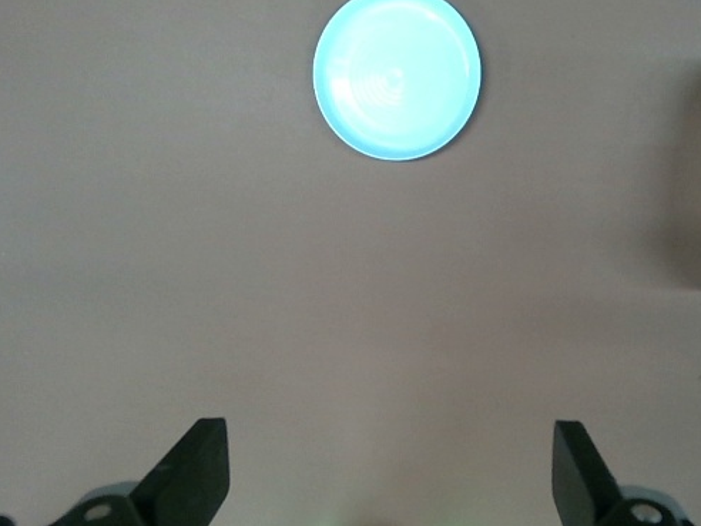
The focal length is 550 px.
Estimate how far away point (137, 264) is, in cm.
68.6
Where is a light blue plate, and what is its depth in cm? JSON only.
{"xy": [396, 66], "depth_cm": 61.4}
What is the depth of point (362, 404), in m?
0.696
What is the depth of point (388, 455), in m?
0.707
